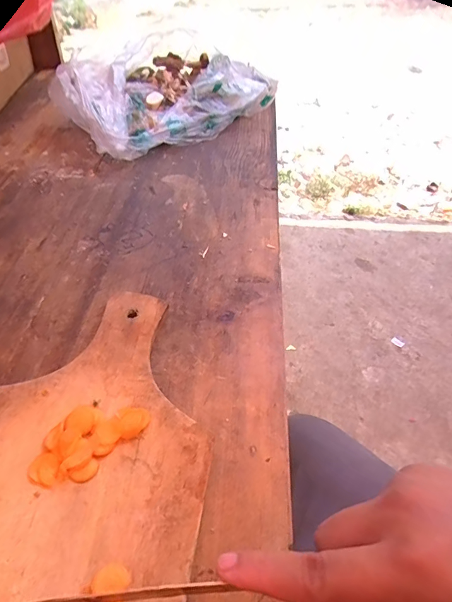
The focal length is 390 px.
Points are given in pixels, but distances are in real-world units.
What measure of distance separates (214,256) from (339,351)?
0.985m

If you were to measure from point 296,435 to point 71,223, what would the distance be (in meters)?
0.421

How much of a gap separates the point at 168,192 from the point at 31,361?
251 millimetres

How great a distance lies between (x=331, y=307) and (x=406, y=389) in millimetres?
361

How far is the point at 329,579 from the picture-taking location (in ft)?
0.548

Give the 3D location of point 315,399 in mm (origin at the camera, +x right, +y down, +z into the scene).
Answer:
(272, 296, 1191)

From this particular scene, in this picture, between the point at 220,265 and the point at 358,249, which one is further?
the point at 358,249

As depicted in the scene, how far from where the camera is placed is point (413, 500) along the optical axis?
0.177m

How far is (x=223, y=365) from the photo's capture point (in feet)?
1.046

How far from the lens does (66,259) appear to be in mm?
387

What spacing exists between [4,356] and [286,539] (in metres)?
0.247

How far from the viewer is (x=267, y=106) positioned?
601 millimetres

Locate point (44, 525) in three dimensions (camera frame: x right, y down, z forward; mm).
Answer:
(-104, 129, 227)

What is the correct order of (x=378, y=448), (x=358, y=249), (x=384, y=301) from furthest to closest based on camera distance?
(x=358, y=249) → (x=384, y=301) → (x=378, y=448)

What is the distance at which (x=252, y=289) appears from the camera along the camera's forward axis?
37.4 cm

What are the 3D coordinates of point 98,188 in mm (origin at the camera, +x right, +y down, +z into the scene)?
(-150, -133, 466)

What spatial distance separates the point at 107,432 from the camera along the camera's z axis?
10.18 inches

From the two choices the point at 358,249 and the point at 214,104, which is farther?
the point at 358,249

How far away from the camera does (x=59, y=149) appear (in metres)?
0.516

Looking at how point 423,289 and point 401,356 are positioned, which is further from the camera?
point 423,289

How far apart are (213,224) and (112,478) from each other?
0.907 ft

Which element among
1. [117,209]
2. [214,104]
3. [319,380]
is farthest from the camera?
[319,380]

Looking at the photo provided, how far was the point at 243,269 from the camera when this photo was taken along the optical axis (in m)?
0.391
